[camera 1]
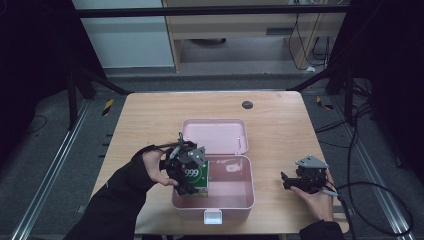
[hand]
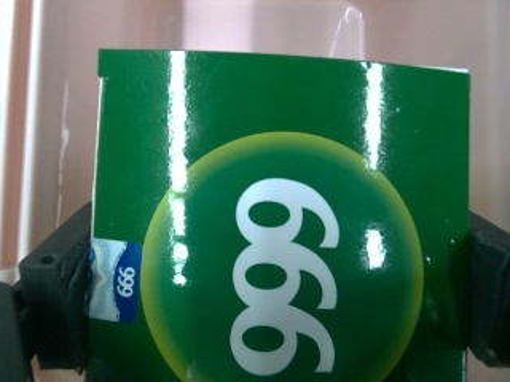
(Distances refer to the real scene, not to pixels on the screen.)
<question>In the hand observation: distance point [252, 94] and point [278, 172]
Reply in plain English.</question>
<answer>1.7 centimetres or so.</answer>
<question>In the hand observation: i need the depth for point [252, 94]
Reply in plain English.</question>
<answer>Point [252, 94] sits about 7.3 centimetres away.</answer>
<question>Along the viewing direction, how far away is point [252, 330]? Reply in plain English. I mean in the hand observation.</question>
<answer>Approximately 7.2 centimetres.</answer>
